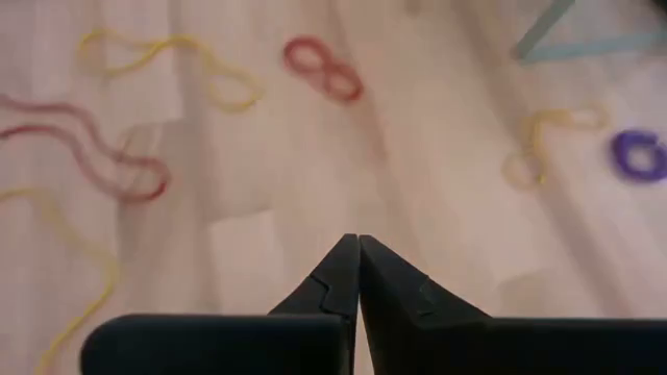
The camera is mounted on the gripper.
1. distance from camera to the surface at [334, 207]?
0.233 m
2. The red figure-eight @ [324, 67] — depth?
0.274 m
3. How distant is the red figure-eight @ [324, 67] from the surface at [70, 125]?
0.186 m
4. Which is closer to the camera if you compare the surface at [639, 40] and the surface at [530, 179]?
the surface at [530, 179]
